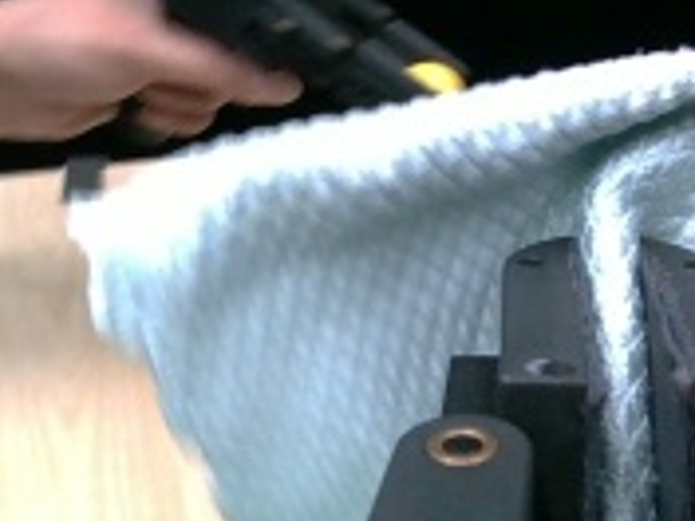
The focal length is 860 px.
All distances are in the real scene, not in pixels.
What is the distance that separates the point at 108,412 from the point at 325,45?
0.614ft

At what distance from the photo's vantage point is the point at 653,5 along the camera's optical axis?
122.6cm

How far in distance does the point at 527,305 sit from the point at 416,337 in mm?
26

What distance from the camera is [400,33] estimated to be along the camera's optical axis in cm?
36.4

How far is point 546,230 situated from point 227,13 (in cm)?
25.0

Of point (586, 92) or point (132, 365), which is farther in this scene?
point (132, 365)

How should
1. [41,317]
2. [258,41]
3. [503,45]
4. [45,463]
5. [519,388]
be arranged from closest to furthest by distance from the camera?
[519,388], [258,41], [45,463], [41,317], [503,45]

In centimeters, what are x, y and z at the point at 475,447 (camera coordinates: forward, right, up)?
(6.9, 1.0, -1.5)

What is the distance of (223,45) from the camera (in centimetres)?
34.5

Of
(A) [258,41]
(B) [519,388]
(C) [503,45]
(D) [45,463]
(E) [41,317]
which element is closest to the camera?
(B) [519,388]

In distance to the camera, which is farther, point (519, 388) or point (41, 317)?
point (41, 317)

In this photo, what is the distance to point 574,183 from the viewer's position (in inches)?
4.09

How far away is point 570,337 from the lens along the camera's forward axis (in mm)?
79

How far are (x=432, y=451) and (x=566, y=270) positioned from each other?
0.109 ft

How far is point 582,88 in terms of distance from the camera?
0.097 m

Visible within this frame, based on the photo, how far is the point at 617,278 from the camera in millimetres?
92

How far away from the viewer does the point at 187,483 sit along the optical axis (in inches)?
14.49

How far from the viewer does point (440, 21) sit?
3.782 ft

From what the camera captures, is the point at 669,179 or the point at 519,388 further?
the point at 669,179

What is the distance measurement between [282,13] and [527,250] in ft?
0.820

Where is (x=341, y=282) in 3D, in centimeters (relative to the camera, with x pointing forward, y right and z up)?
(10.6, 0.0, -0.3)

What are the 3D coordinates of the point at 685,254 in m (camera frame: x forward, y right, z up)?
(0.093, 0.038, 0.001)

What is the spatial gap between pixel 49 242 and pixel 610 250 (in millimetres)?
449
